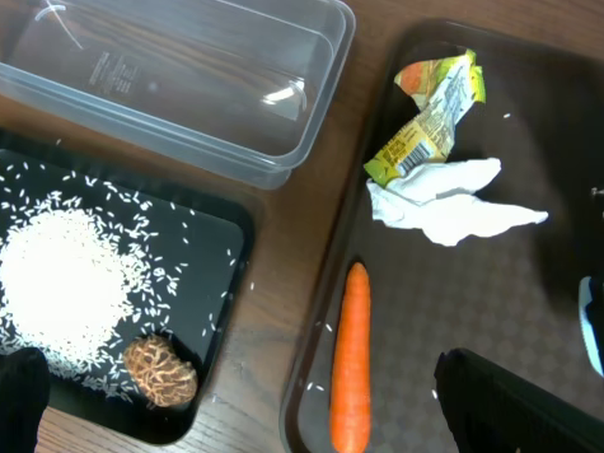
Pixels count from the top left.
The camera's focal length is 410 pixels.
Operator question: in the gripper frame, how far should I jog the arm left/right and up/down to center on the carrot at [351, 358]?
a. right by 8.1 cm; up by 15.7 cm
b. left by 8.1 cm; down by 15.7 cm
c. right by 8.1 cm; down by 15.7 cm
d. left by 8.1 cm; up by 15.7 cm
c. right by 8.1 cm; down by 15.7 cm
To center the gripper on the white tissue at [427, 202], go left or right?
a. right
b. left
a. right
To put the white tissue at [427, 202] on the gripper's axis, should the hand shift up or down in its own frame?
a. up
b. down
b. down
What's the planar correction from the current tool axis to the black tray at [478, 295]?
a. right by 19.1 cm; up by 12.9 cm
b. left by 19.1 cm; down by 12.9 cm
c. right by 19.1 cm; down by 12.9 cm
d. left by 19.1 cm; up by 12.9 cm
c. right by 19.1 cm; down by 12.9 cm
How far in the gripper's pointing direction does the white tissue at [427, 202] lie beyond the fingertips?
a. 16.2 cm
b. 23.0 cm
b. 23.0 cm
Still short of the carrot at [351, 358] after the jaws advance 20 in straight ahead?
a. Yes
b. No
b. No
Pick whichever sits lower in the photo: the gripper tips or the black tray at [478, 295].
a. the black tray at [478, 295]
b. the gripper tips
b. the gripper tips
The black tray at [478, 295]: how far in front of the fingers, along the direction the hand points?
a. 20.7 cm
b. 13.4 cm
a. 20.7 cm
